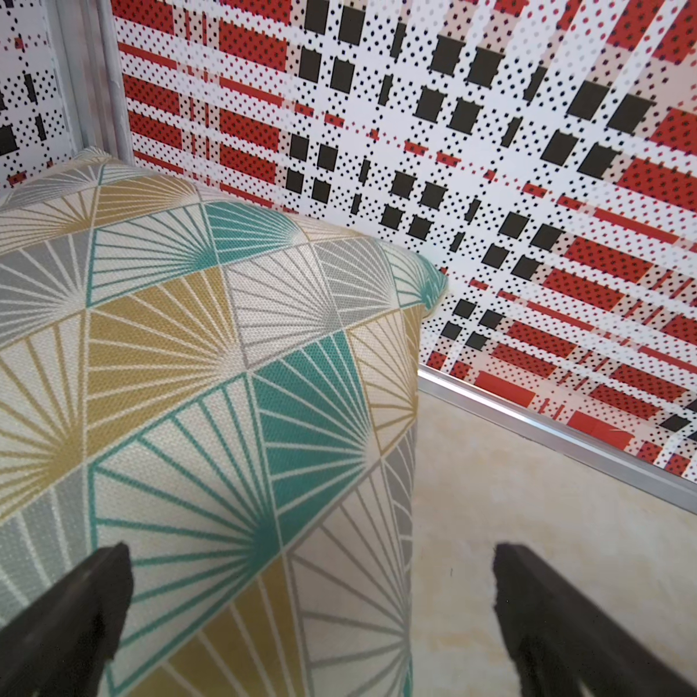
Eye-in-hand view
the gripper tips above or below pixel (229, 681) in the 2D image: above
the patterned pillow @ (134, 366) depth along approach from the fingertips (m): 0.090
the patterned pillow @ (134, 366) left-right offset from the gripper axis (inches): 3.1 left
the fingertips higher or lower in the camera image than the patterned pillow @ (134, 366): lower
